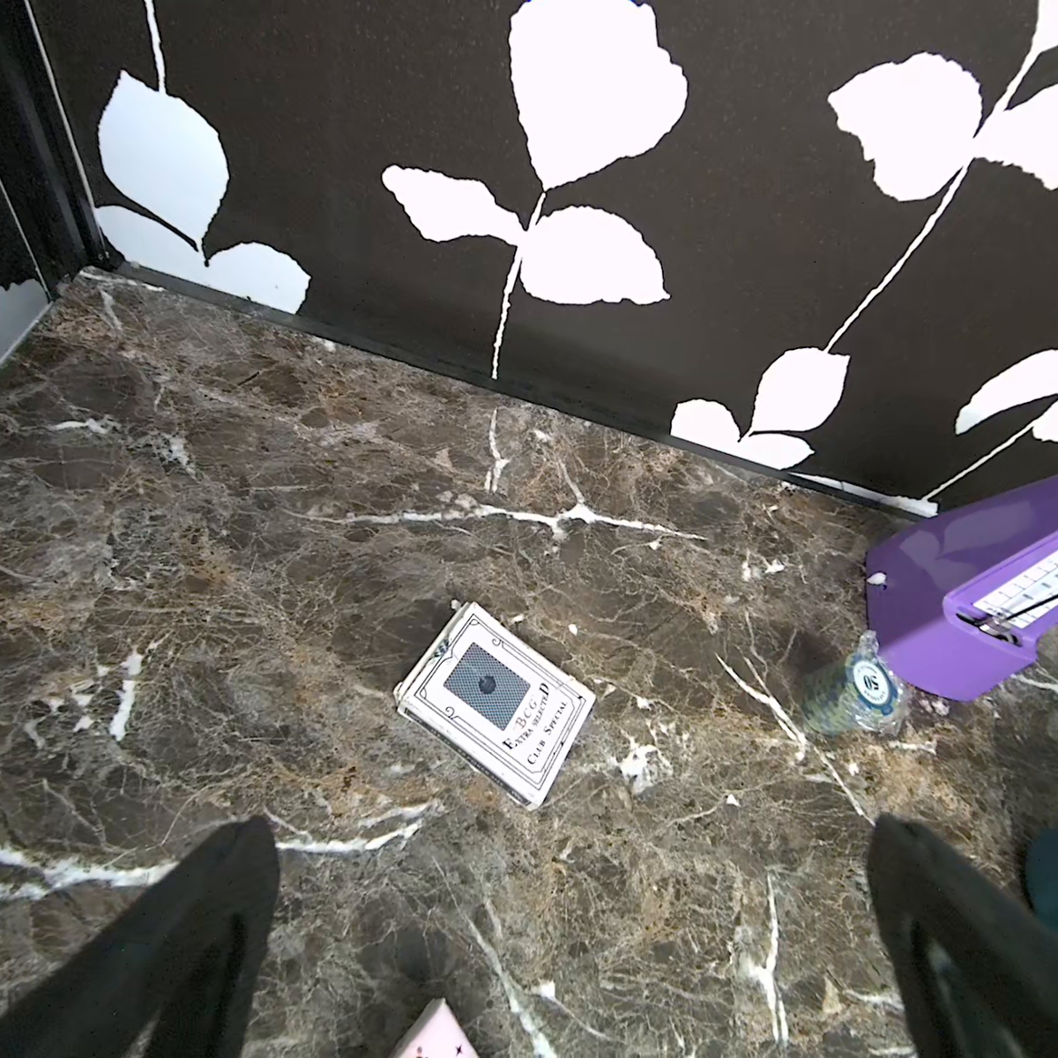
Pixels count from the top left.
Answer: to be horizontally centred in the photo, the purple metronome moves left.
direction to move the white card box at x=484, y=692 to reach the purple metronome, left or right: right
